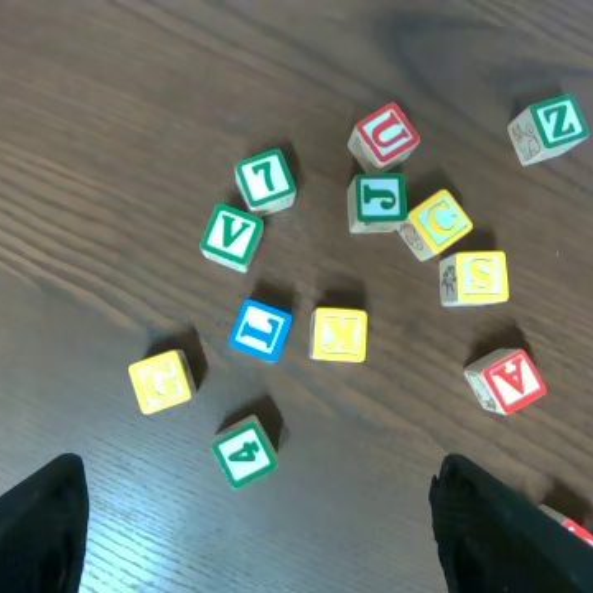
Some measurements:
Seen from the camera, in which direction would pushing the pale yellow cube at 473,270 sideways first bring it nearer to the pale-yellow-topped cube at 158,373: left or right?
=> Left
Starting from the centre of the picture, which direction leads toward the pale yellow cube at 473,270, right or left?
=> Right
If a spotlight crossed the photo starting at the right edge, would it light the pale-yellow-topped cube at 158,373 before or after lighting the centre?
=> After
